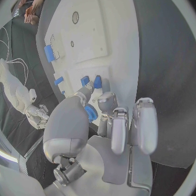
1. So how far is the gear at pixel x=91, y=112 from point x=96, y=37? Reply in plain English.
~17.3cm
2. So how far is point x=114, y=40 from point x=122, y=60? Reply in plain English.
~2.9cm
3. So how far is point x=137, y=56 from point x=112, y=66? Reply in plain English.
~4.6cm
